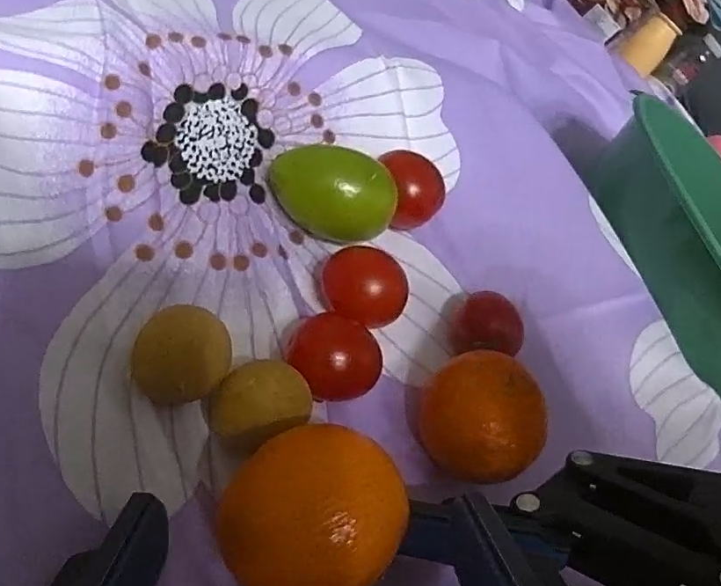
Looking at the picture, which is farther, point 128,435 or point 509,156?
point 509,156

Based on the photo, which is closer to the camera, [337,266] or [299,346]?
[299,346]

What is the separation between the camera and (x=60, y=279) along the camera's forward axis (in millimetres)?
130

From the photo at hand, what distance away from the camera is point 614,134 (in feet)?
1.358

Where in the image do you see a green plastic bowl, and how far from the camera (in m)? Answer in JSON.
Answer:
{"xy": [701, 258], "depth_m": 0.219}

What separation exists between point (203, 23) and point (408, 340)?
149 millimetres

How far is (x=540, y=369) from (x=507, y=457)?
71 millimetres

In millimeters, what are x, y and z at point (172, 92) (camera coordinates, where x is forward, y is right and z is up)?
(174, -64, 72)

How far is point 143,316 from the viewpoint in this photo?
0.488 ft

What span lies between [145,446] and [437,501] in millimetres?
92

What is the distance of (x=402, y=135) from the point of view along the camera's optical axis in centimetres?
23.8

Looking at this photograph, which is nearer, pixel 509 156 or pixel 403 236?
pixel 403 236

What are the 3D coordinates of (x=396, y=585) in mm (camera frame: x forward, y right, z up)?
(137, 12, -82)

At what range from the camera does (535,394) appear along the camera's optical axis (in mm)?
162

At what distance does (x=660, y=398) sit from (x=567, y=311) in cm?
6.1

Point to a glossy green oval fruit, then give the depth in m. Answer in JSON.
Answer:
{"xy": [333, 192], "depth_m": 0.183}

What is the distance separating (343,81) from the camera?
221 millimetres

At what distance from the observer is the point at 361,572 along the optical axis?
4.14 inches

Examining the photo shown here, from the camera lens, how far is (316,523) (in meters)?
0.103
